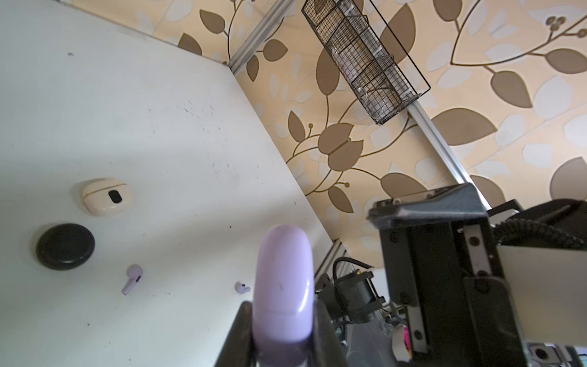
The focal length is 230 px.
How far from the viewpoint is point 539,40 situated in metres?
0.57

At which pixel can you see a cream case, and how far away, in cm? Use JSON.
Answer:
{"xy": [106, 195], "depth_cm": 29.3}

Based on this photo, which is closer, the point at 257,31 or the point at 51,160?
the point at 51,160

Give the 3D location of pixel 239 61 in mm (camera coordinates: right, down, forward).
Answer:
(-203, -428, 860)

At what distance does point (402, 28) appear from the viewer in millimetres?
668

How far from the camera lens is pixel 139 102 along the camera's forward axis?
1.452 ft

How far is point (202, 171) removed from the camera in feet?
1.58

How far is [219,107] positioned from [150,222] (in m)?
0.41

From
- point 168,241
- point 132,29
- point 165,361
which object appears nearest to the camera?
point 165,361

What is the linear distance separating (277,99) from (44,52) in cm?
62.1

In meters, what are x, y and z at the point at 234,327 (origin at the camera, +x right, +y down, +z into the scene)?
(-0.020, 0.045, 0.077)

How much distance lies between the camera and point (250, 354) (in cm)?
7.1

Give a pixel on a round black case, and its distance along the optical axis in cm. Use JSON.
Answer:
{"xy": [65, 246], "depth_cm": 24.2}

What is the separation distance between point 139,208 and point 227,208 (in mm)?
172

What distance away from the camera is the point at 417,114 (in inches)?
26.27

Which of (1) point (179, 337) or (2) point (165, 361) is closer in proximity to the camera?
(2) point (165, 361)

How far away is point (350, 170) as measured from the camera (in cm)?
79.6

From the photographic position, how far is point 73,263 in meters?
0.24

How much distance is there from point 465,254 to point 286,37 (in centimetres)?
84.4
